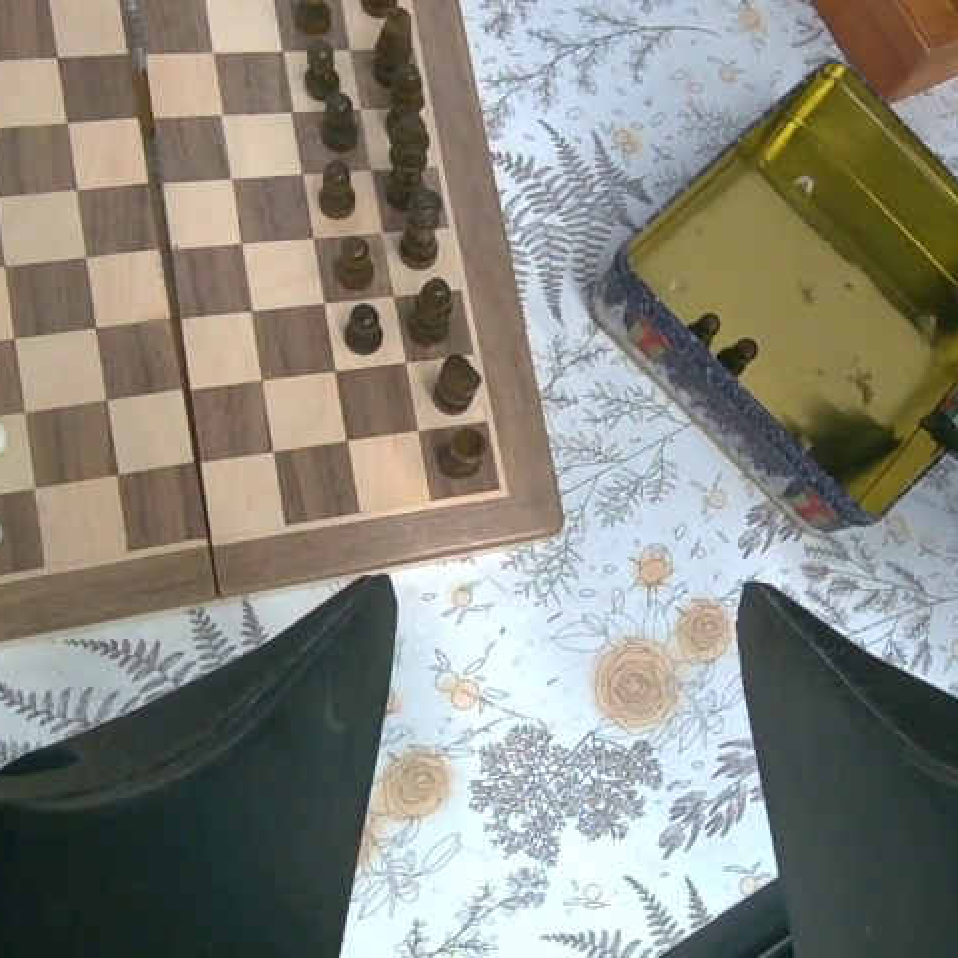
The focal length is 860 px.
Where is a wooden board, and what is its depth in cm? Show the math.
Position in the image: (322, 428)
Edge pixels: (179, 298), (506, 244)
Size in pixels = √((506 − 179)² + (298 − 244)²) = 331 px
Actual size ≈ 14.2 cm
Depth = focal length × actual size ÷ size in pixels = 860 × 14.2 ÷ 331 = 36.9 cm
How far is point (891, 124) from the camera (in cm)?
41.8
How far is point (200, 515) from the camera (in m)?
0.338
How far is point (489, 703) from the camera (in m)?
0.375
